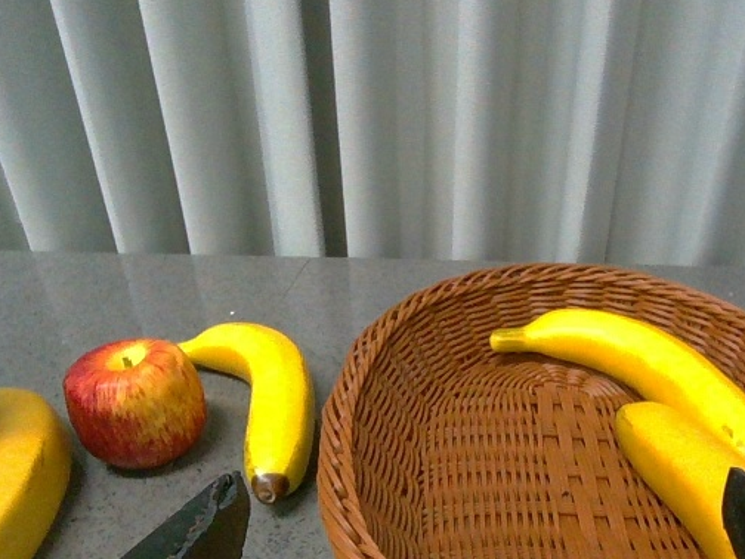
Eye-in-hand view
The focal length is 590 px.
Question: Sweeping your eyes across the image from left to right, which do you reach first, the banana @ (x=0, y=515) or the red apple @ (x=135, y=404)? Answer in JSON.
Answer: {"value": "the banana"}

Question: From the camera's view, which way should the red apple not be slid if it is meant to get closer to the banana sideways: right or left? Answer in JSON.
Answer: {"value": "right"}

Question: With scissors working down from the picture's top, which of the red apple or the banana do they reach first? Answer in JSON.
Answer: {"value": "the red apple"}

